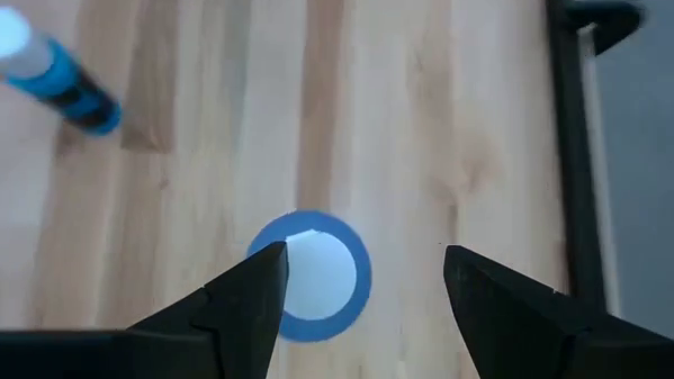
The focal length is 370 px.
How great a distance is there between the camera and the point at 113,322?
24.3 centimetres

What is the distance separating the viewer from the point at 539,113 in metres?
0.328

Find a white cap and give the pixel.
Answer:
[312, 274]

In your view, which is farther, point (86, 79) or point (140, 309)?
point (140, 309)

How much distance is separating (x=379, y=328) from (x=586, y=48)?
1.020 feet

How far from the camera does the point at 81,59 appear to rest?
27.3 centimetres

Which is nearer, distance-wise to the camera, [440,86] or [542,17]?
[440,86]

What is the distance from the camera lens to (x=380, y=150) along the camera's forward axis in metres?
0.297

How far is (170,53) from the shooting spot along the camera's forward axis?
0.935 feet

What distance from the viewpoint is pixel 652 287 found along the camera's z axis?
32.2cm

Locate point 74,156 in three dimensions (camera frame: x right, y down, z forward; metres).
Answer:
(-0.189, -0.024, 0.259)

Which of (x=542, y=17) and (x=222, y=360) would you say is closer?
(x=222, y=360)

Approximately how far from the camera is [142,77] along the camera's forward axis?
0.278m

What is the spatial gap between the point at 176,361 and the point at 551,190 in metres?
0.339

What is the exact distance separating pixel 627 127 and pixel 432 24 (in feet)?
0.691

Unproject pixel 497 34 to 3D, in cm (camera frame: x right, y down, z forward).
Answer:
(14.8, -14.3, 33.7)

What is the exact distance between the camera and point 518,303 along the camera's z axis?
0.071 m

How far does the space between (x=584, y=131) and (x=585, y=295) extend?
13.8 centimetres
